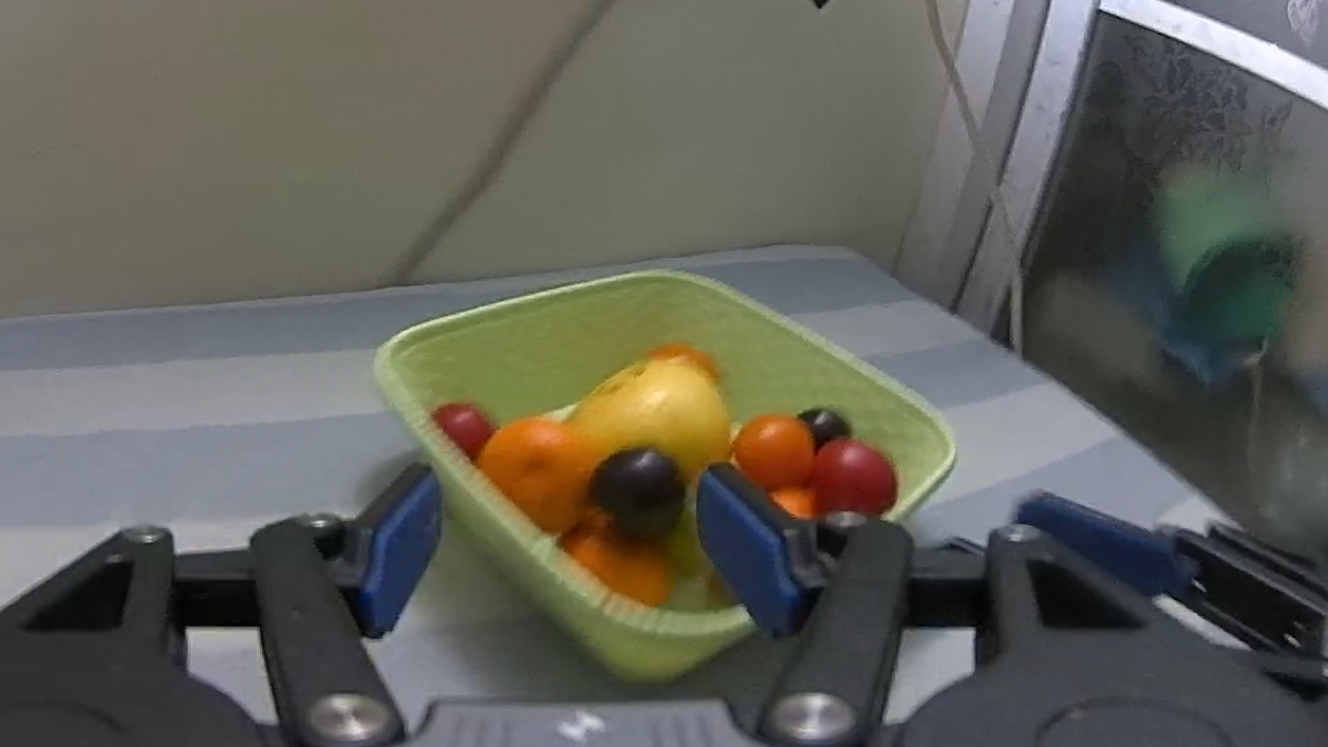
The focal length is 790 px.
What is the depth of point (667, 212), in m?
0.512
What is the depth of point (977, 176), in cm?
56.6
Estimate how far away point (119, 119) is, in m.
0.344
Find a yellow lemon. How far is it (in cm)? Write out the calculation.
Location: (652, 409)
Edges: (589, 395), (731, 426)
Apparent span = sqrt((731 - 589)**2 + (426 - 395)**2) = 145 px
True span ~ 4.8 cm
Depth = focal length * true span / apparent span = 790 * 4.8 / 145 = 26.2 cm
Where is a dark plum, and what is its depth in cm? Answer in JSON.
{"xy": [638, 490], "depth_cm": 21.4}
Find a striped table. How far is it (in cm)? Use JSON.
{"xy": [34, 398], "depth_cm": 29.6}
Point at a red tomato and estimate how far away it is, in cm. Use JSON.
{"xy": [853, 478], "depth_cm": 22.9}
